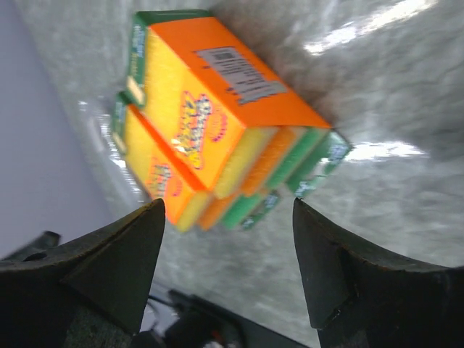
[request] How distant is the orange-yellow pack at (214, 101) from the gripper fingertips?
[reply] Approximately 2.5 in.
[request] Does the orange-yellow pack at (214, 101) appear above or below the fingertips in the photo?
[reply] Above.
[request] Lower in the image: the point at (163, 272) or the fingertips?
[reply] The point at (163, 272).
